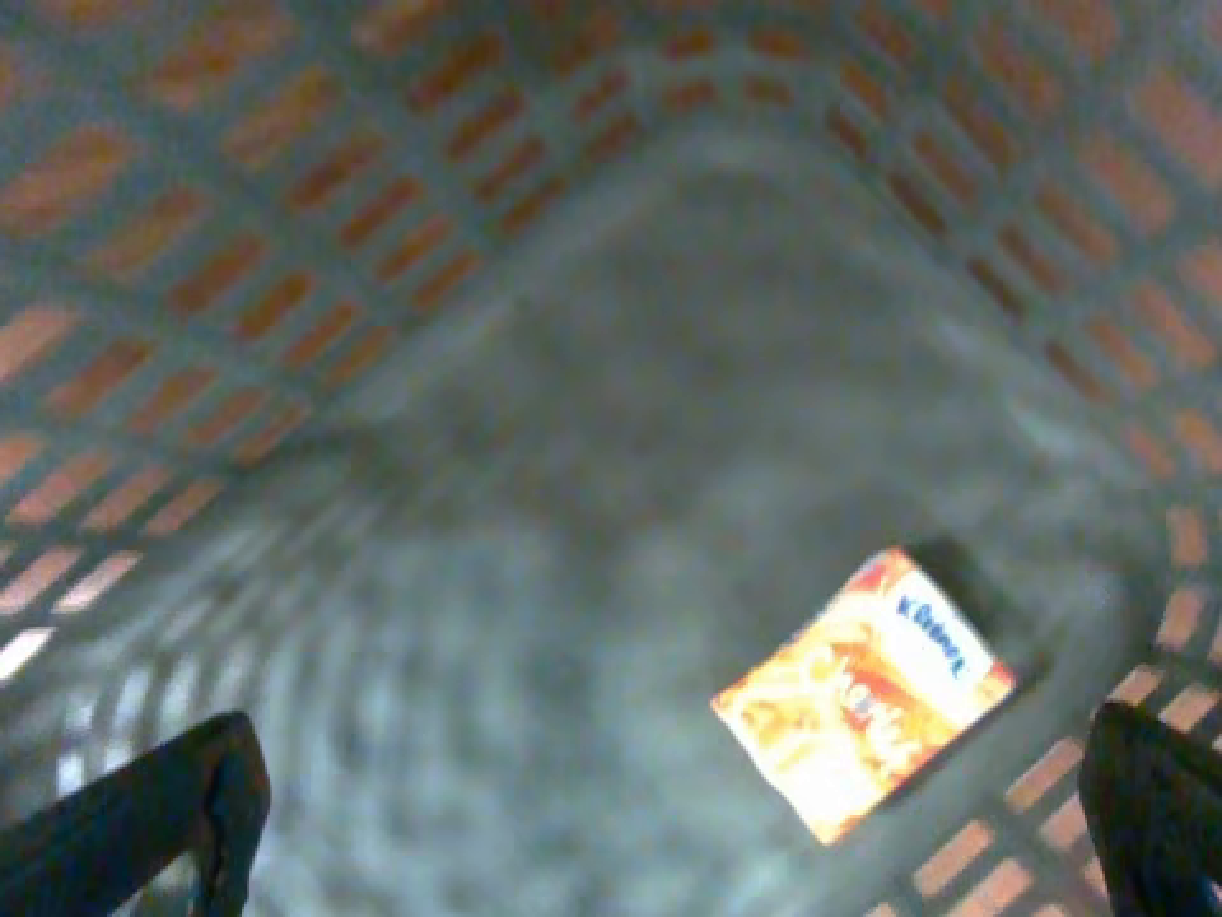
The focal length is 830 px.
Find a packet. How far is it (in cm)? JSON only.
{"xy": [884, 678], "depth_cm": 24.0}
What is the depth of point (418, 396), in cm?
27.9
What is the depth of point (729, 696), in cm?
24.9
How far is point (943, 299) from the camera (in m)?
0.272
